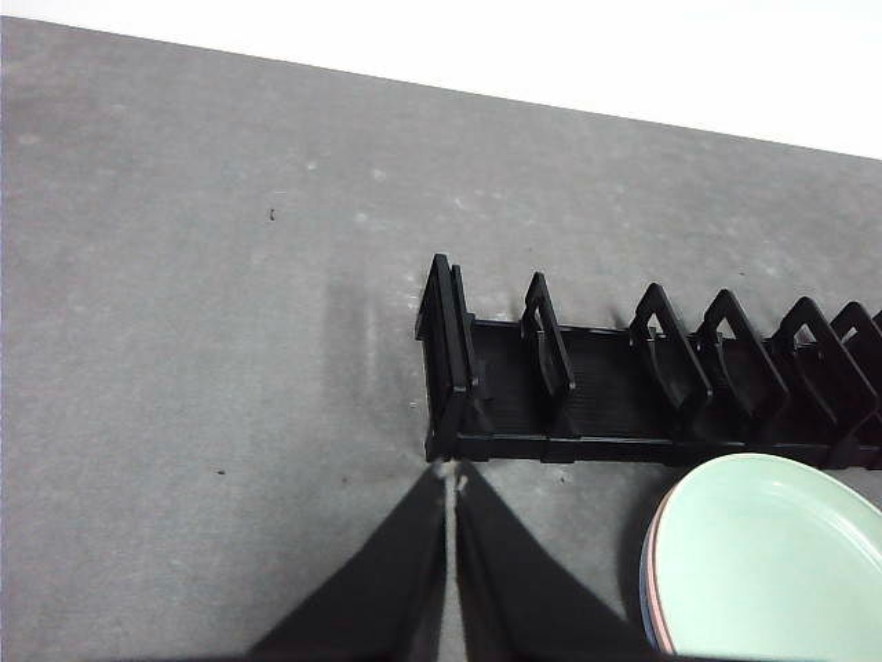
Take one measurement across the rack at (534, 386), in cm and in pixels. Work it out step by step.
Real size ≈ 12.9 cm
Edge pixels: (647, 460), (651, 284)
Size in pixels = √((651 - 647)² + (460 - 284)²) = 176 px
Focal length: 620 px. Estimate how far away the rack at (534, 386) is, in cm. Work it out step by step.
Distance from the camera = focal length · real size / size in pixels = 620 · 12.9 / 176 = 45.4 cm
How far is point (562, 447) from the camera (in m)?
0.420
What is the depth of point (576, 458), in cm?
43.0
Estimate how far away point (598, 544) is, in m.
0.393
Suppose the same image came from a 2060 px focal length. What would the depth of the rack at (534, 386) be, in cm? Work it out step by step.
Distance from the camera = focal length · real size / size in pixels = 2060 · 12.9 / 176 = 151.0 cm
